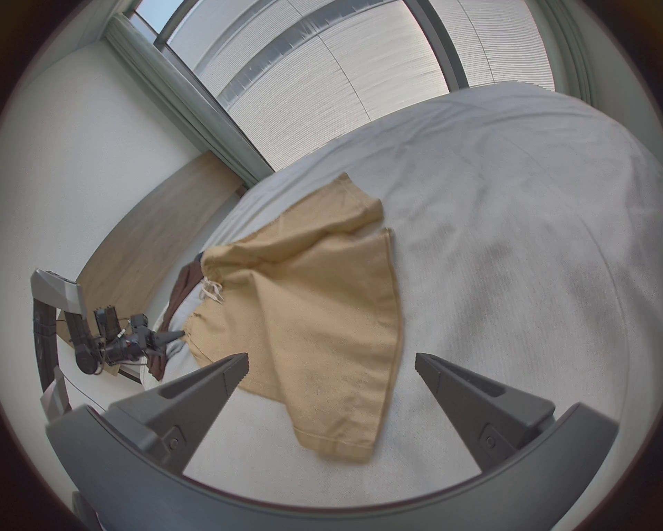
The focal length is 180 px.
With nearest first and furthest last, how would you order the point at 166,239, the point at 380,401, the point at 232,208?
the point at 380,401 < the point at 166,239 < the point at 232,208

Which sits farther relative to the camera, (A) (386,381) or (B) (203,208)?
(B) (203,208)

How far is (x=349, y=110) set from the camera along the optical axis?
2.891 feet

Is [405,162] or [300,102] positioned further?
[300,102]

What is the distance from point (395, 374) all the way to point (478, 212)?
0.18 meters

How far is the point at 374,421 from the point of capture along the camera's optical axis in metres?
0.10

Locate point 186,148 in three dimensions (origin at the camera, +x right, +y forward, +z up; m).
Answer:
(-1.095, 0.969, 0.892)

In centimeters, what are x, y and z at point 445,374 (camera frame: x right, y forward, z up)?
(5.0, 6.2, -4.7)

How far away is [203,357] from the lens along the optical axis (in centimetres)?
25.7

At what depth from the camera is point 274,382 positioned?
0.550 feet

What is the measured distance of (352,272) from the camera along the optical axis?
7.10 inches

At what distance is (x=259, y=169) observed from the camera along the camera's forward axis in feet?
3.89

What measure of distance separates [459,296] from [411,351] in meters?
0.06

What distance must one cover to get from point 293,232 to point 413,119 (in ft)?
1.96

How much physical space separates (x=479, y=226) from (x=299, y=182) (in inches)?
22.54

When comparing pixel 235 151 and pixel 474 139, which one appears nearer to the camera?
pixel 474 139

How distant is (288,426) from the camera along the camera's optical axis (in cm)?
13.0

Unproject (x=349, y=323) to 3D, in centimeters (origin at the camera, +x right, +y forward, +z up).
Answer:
(1.8, 16.6, -5.5)

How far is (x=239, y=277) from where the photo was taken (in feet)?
1.01

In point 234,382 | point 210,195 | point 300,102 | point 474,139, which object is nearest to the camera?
point 234,382

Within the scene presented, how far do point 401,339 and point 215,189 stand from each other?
4.679ft

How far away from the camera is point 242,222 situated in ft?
2.23

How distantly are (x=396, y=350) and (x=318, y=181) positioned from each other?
47.5cm
